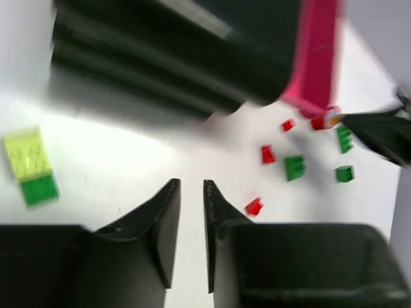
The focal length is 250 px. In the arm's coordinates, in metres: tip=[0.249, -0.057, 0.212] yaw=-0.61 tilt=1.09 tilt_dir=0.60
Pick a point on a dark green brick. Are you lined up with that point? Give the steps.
Dark green brick: pixel (40, 189)
Where the gripper would land if lowered straight down: (108, 182)
Gap right in the picture ~ -0.073 m
Gap up in the picture ~ -0.007 m
Picture right, in the arm's axes = (cos(yaw), sin(yaw)) = (cos(-0.61), sin(-0.61)) = (0.820, -0.573)
Picture up, in the arm's axes = (-sin(yaw), cos(yaw)) = (0.573, 0.820)
Move = gap right * picture right + gap up * picture up = -0.073 * (0.820, -0.573) + (-0.007) * (0.573, 0.820) = (-0.064, 0.036) m
Goal = tip + move = (0.249, -0.057) + (-0.064, 0.036) = (0.185, -0.021) m
Distance to move = sqrt((-0.064)**2 + 0.036**2) = 0.073 m
Lined up (within 0.02 m)? 0.073 >= 0.02, so no
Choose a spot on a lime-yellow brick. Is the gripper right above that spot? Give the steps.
Lime-yellow brick: pixel (25, 154)
Where the gripper would land if lowered straight down: (108, 182)
Gap right in the picture ~ -0.087 m
Gap up in the picture ~ 0.028 m
Picture right, in the arm's axes = (cos(yaw), sin(yaw)) = (cos(-0.61), sin(-0.61)) = (0.820, -0.573)
Picture up, in the arm's axes = (-sin(yaw), cos(yaw)) = (0.573, 0.820)
Move = gap right * picture right + gap up * picture up = -0.087 * (0.820, -0.573) + 0.028 * (0.573, 0.820) = (-0.055, 0.073) m
Goal = tip + move = (0.249, -0.057) + (-0.055, 0.073) = (0.194, 0.016) m
Distance to move = sqrt((-0.055)**2 + 0.073**2) = 0.091 m
Lined up (within 0.02 m)? 0.091 >= 0.02, so no
